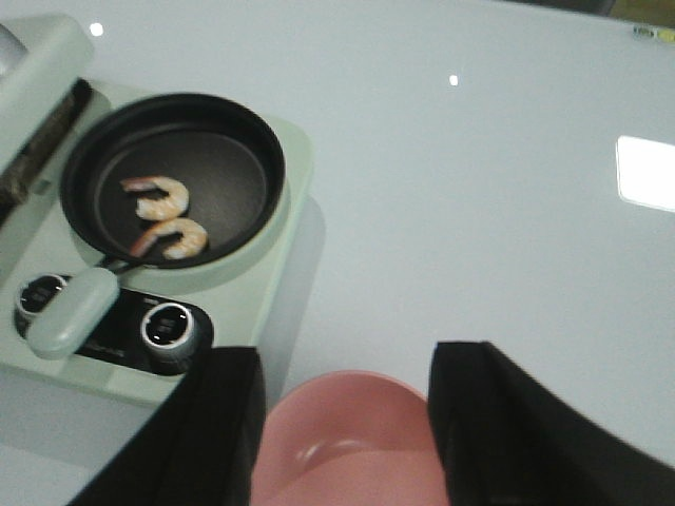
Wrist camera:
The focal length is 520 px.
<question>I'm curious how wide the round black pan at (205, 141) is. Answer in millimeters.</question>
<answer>roughly 164 millimeters</answer>
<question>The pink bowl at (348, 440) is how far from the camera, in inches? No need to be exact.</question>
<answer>Around 14 inches.</answer>
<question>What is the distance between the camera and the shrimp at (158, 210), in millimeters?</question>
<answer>393 millimeters, roughly.</answer>
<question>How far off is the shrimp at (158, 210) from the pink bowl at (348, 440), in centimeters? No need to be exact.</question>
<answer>Looks like 22 centimeters.</answer>
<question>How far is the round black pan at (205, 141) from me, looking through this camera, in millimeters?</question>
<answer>445 millimeters or so.</answer>
